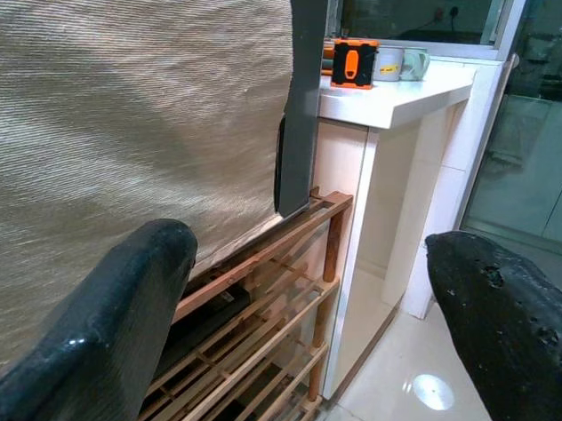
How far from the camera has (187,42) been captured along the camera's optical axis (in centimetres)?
26.8

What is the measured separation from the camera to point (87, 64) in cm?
22.0

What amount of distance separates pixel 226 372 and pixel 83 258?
320mm

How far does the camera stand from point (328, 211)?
0.565 meters

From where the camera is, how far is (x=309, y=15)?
1.273 ft

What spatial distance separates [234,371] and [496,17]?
1009mm

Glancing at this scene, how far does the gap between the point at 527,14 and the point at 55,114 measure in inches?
42.76

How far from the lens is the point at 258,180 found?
404mm

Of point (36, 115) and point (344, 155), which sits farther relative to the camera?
point (344, 155)

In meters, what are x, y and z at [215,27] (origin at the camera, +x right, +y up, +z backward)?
(-0.052, 0.146, -0.283)

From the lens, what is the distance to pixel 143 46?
0.243 meters

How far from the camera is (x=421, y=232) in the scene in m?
1.027

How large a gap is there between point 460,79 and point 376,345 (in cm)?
75.9

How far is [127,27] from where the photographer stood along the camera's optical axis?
0.231 metres

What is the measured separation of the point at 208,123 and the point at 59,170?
12.4 cm

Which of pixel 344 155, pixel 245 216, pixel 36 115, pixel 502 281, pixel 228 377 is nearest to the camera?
pixel 502 281

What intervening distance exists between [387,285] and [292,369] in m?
0.336

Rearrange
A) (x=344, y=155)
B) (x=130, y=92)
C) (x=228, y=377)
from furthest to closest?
(x=344, y=155), (x=228, y=377), (x=130, y=92)

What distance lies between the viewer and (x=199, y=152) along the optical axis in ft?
1.032

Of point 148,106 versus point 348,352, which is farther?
point 348,352

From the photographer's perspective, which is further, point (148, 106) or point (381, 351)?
point (381, 351)

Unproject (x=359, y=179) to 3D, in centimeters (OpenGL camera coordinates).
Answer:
(13.2, 5.2, -60.4)

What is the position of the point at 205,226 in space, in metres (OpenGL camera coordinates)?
(-0.073, -0.016, -0.349)
